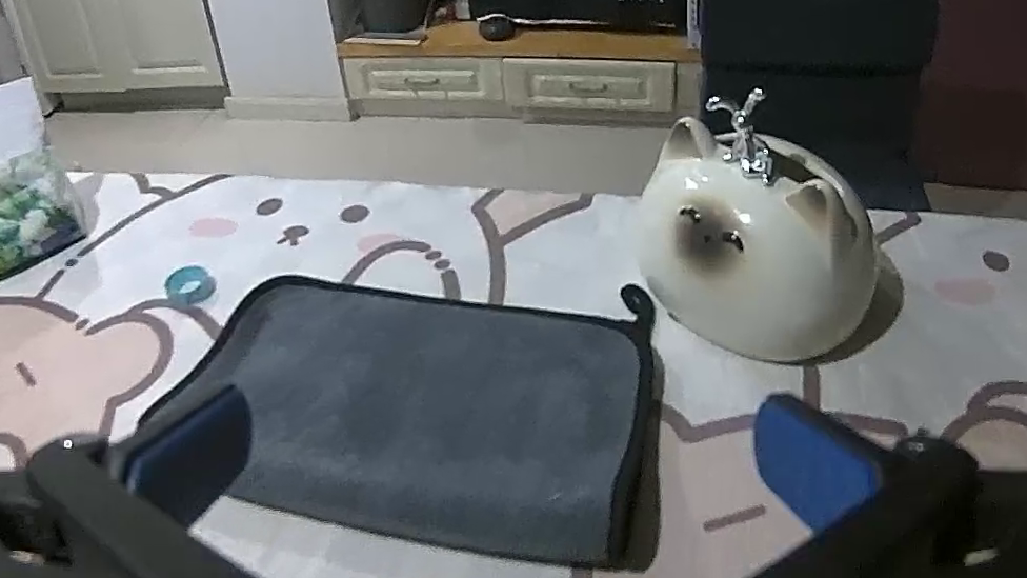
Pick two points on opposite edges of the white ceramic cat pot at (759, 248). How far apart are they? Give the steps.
Actual size ≈ 14.3 cm
Edge pixels: (673, 315), (829, 166)
Apparent size = √((829 − 673)² + (315 − 166)²) = 216 px
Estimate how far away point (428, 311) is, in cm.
54.5
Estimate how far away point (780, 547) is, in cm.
37.5
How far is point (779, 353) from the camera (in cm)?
47.5
